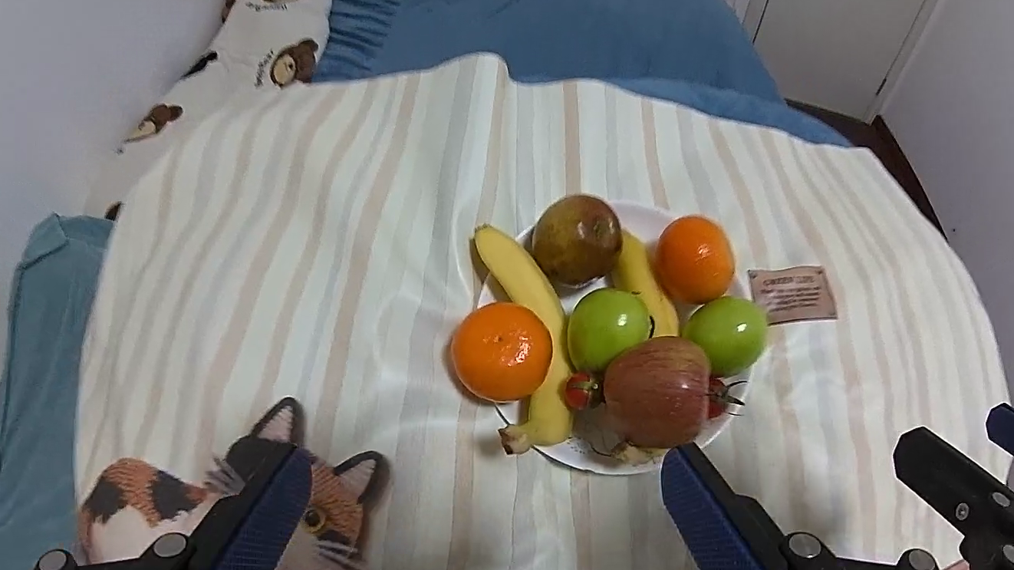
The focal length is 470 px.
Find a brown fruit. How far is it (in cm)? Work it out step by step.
Pixel: (577, 238)
Edges: (539, 264), (616, 215)
Span in the image = √((616 − 539)² + (264 − 215)²) = 91 px
Physical span ≈ 6.4 cm
Depth = focal length × physical span ÷ span in the image = 470 × 6.4 ÷ 91 = 33.1 cm
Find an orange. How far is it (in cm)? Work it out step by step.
Pixel: (500, 344)
Edges: (451, 352), (552, 352)
Span in the image = 552 − 451 = 101 px
Physical span ≈ 6.2 cm
Depth = focal length × physical span ÷ span in the image = 470 × 6.2 ÷ 101 = 28.9 cm
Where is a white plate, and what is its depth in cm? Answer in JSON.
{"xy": [585, 452], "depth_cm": 29.4}
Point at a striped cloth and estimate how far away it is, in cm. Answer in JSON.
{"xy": [291, 252], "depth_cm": 33.4}
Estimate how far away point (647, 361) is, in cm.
24.1
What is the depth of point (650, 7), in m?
1.073
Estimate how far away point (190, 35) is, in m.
0.878
